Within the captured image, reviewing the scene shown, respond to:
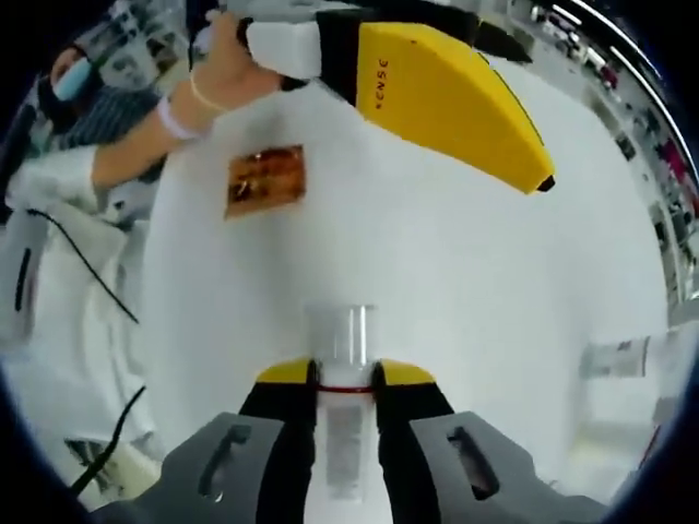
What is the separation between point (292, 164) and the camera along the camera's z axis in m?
0.17

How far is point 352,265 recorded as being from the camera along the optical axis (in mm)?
147

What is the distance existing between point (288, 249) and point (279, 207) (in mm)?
33

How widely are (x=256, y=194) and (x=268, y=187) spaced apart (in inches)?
0.43

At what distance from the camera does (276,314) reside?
13.8cm

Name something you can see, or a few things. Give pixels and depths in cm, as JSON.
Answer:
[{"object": "orange-brown card", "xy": [267, 180], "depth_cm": 16.4}, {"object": "white tabletop", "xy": [459, 273], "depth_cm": 14.6}]

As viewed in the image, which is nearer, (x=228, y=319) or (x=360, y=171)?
(x=228, y=319)

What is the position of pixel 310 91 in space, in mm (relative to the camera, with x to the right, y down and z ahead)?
(-40, -184, 200)

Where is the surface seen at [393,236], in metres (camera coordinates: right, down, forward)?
(0.031, -0.016, 0.153)

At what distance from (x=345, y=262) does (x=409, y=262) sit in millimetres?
41

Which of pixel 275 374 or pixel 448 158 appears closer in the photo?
pixel 275 374

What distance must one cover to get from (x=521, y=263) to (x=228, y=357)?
227mm

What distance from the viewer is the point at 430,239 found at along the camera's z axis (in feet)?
0.50

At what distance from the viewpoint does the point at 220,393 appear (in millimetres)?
121

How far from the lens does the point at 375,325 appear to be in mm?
137

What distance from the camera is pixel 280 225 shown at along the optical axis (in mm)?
155

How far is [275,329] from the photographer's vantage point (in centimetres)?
13.6

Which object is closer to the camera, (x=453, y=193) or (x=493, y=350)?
(x=493, y=350)
